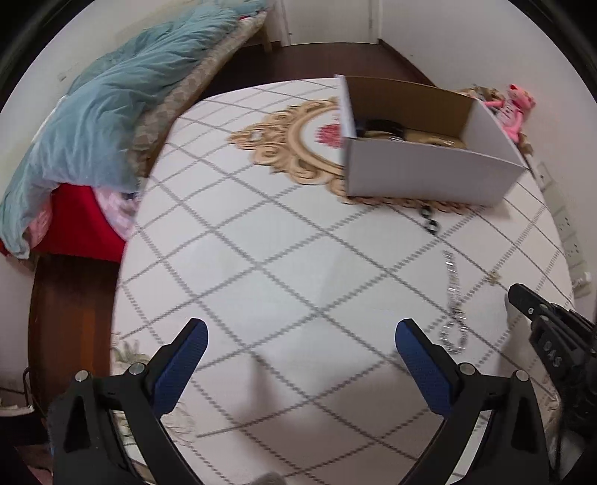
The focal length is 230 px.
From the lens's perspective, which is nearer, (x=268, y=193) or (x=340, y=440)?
(x=340, y=440)

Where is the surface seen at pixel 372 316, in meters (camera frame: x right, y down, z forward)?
(0.055, 0.048, 0.164)

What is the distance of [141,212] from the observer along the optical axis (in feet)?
0.773

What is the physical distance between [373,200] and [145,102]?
18.97 inches

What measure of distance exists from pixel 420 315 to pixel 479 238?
0.106m

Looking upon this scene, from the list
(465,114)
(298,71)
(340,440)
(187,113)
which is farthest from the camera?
(298,71)

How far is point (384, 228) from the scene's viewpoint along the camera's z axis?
7.53 inches

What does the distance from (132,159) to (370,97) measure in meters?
0.421

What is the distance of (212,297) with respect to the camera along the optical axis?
0.184 meters

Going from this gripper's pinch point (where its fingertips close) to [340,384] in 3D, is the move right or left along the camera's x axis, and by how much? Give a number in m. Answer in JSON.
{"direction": "right", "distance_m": 0.030}

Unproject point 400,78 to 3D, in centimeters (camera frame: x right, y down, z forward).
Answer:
(67.8, -118.4, 110.5)

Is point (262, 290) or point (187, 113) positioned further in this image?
point (187, 113)

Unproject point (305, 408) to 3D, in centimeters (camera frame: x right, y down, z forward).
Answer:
(0.4, 11.4, 14.1)

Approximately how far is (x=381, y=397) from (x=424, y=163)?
18.4cm

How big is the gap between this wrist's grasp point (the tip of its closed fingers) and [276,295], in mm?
52

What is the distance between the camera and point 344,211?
7.98 inches

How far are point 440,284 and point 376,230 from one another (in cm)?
7.4

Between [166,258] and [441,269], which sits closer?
[441,269]

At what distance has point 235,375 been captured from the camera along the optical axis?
156 mm

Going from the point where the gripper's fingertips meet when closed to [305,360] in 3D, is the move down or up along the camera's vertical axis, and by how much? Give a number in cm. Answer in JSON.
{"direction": "down", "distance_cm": 4.5}

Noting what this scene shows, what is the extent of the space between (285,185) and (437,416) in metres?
0.253

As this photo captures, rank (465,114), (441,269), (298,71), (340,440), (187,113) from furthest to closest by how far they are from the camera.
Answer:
(298,71), (187,113), (465,114), (441,269), (340,440)

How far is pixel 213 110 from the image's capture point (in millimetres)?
308

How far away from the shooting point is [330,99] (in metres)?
0.282

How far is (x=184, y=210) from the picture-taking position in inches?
8.90

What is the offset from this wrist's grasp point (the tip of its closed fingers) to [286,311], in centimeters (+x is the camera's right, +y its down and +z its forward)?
(-1.0, 1.0, 4.2)

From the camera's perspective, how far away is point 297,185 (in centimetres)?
22.0
